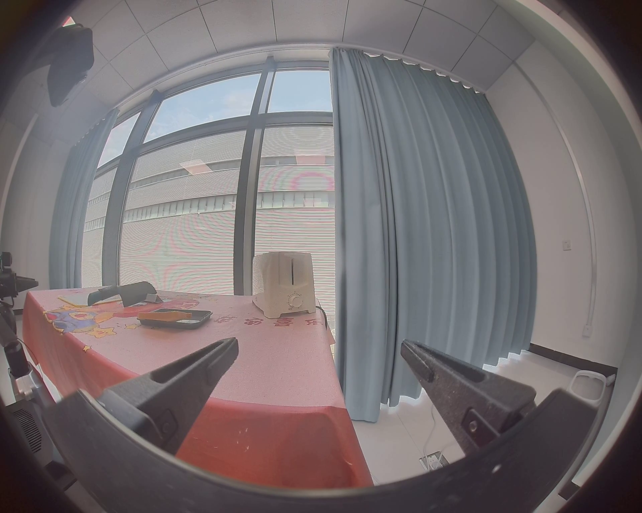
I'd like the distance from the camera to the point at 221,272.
102.7cm
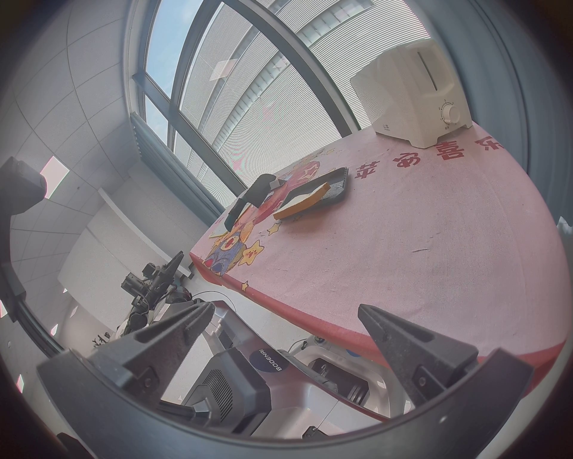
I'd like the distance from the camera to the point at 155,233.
278.3cm
